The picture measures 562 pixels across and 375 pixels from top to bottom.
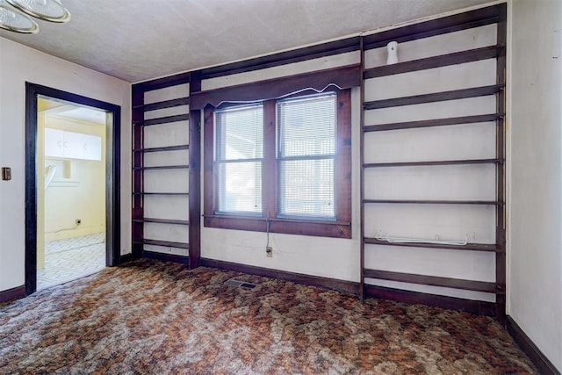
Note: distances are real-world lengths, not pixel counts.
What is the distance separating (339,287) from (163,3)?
119 inches

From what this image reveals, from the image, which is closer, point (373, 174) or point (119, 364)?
point (119, 364)

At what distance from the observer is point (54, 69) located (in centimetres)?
322

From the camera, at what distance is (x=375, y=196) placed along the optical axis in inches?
109

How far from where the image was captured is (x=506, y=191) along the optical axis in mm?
2238

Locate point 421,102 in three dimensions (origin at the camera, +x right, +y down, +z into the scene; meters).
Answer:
(1.27, -0.77, 2.58)

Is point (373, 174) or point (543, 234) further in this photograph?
point (373, 174)

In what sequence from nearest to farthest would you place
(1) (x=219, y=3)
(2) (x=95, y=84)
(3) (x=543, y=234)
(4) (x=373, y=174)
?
(3) (x=543, y=234) → (1) (x=219, y=3) → (4) (x=373, y=174) → (2) (x=95, y=84)

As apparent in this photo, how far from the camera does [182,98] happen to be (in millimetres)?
3746

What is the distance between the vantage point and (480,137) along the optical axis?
2412 millimetres

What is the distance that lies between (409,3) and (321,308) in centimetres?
268

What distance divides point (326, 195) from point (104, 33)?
8.94ft

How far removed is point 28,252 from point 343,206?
3.30 metres

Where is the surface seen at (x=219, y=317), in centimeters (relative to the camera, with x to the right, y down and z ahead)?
(-50, 107, 235)

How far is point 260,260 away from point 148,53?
2687 mm

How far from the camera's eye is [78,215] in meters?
6.06

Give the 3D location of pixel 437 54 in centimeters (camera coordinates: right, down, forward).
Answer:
(143, -121, 258)

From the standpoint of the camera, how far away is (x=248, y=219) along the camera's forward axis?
11.3ft

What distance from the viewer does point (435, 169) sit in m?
2.56

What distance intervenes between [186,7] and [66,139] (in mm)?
4856

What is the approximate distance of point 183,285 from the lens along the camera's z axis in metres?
3.05

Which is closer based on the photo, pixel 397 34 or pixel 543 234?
pixel 543 234

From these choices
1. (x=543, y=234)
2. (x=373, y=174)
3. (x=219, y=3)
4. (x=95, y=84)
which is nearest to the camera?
(x=543, y=234)
